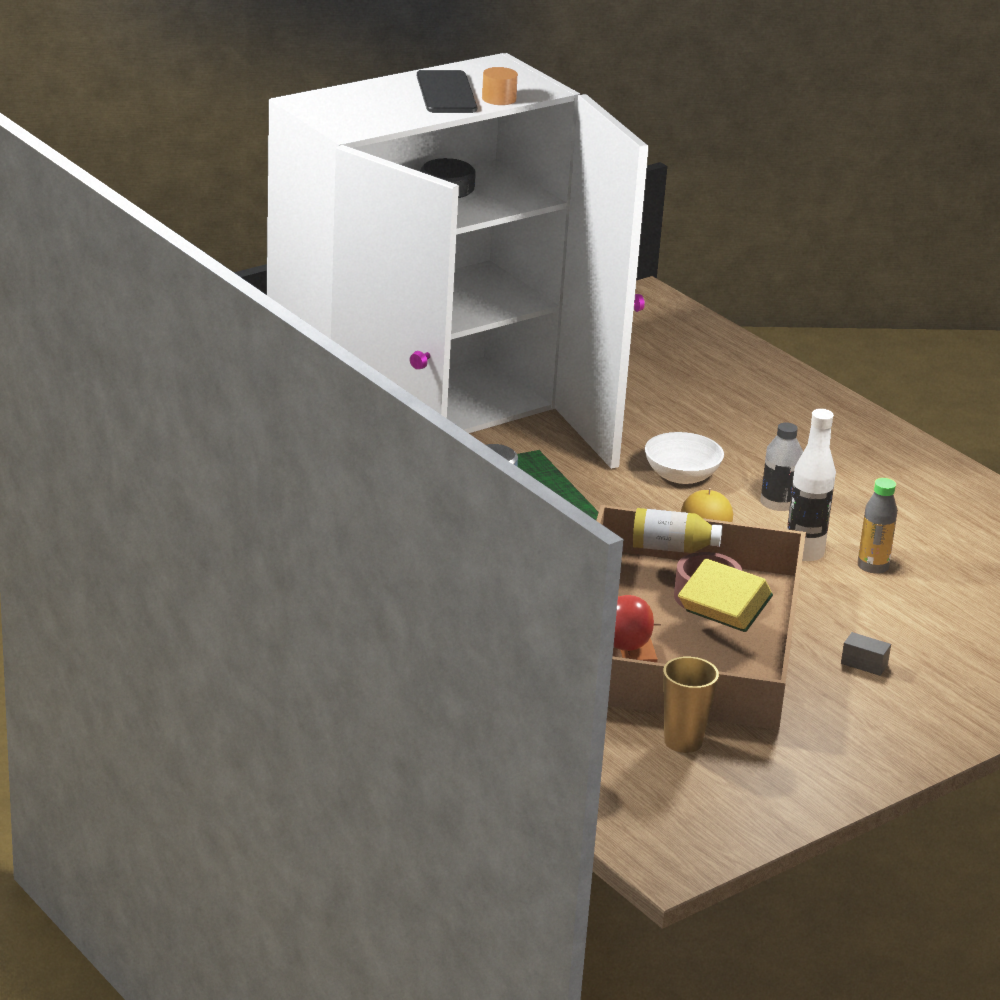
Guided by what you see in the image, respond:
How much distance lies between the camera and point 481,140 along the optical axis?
412.0 cm

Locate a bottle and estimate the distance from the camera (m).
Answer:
(673, 531), 3.715 m

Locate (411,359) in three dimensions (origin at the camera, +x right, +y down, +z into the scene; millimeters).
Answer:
(-127, -202, 3737)

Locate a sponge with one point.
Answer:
(725, 595)

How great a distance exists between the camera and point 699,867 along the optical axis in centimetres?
319.8

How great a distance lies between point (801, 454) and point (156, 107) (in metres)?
2.510

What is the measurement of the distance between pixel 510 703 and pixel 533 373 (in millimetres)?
1315

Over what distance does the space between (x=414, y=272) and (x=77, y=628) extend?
2.456 feet

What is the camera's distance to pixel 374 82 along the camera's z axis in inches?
154.81

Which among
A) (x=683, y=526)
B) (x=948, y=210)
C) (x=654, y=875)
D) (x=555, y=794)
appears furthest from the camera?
(x=948, y=210)

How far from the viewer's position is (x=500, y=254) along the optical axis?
4.213 meters

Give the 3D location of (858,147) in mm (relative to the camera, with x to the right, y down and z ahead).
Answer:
(847, -833, 6144)

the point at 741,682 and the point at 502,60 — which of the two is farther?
the point at 502,60

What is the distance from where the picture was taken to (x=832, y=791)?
3350 mm

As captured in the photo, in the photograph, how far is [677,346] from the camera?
4.433 meters

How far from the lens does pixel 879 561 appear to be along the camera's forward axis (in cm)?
381.5

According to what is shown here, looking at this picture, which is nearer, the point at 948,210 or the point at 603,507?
the point at 603,507

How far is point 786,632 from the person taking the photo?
12.013 ft

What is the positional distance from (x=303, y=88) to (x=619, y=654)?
270.6 centimetres
